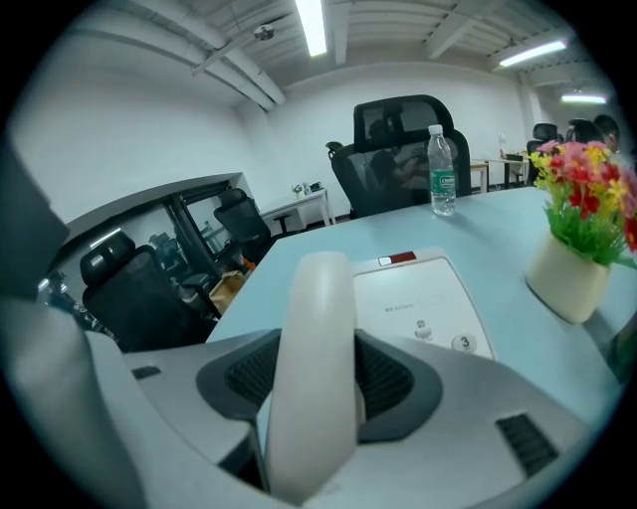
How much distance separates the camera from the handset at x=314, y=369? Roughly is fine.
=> Approx. 0.07 meters.
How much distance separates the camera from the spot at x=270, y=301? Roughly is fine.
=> Approx. 0.27 meters.
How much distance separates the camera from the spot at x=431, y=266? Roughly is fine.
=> Approx. 0.13 meters.
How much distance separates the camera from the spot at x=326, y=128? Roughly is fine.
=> Approx. 2.11 meters.
